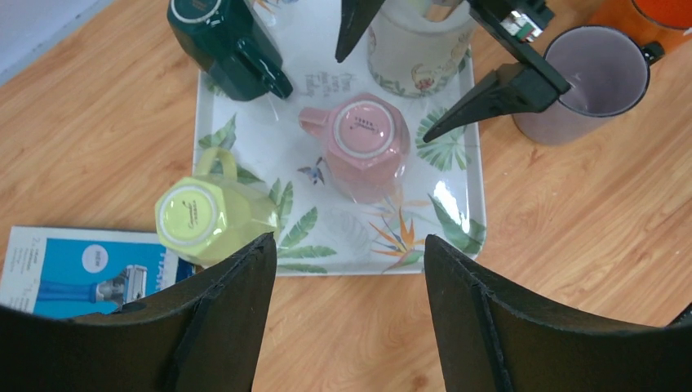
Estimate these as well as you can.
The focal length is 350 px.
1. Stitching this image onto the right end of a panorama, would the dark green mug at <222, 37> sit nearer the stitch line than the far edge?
Yes.
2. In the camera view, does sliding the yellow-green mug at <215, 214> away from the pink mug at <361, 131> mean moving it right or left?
Left.
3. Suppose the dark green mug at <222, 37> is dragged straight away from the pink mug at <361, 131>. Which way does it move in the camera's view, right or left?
Left.
